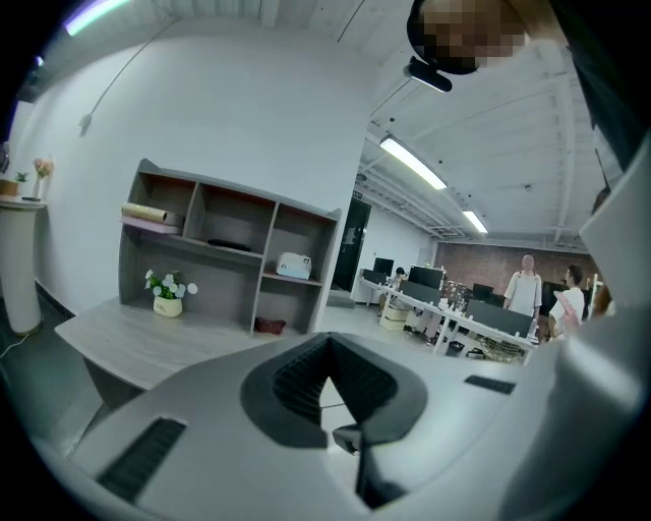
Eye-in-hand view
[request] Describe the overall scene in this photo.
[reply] A fisheye view shows an office-like room with white walls and bright ceiling lights. A desk with a grey shelf unit stands on the left, while people and rows of desks with monitors are in the background on the right. Part of a pale grey device with a black-edged opening fills the foreground.
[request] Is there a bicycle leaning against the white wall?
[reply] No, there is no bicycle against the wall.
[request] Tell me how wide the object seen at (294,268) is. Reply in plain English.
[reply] I'd say 3.9 inches.
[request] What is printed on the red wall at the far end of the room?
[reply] The far wall is brown, with no print visible.
